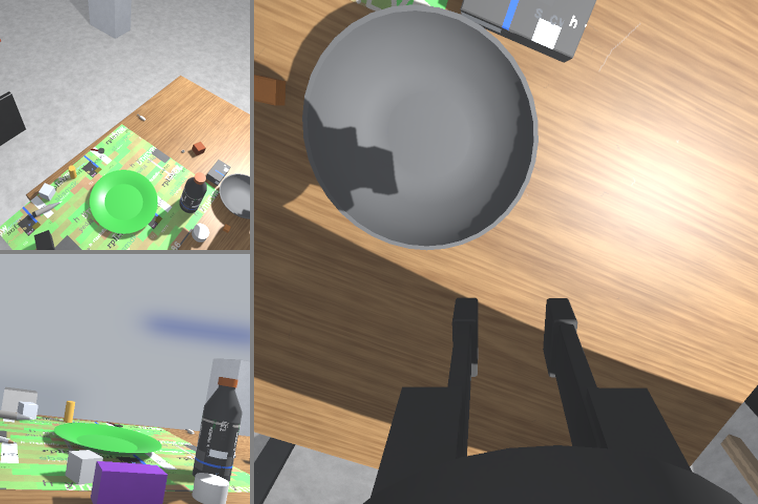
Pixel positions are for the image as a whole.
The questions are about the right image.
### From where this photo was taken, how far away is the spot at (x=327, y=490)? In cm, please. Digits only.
167.2

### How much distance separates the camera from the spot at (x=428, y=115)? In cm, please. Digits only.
27.3

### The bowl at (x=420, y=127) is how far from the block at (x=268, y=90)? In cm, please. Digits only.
10.1

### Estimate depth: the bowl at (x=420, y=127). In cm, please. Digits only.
27.5

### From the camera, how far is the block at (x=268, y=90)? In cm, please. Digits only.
25.0

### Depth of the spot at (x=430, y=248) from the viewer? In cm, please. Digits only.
27.0

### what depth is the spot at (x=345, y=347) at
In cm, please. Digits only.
34.1

